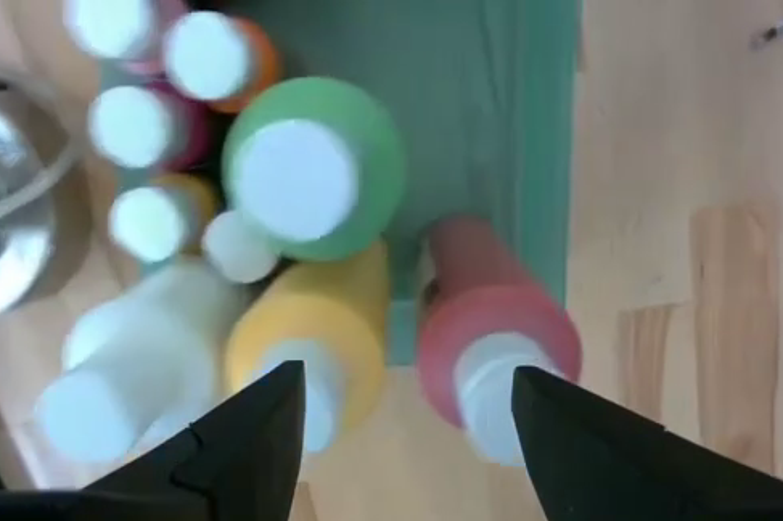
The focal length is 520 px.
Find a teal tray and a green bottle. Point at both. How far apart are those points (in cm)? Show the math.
Teal tray: at (463, 63), depth ≈ 25.6 cm
Green bottle: at (314, 153), depth ≈ 11.6 cm
Difference in the image plane ≈ 10.2 cm
Depth difference = 25.6 − 11.6 = 14.0 cm
Straight-line distance = √(difference in the image plane² + depth difference²) = √(10.2² + 14.0²) = 17.3 cm
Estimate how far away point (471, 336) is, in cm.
14.5
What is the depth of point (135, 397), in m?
0.140
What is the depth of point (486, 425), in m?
0.127
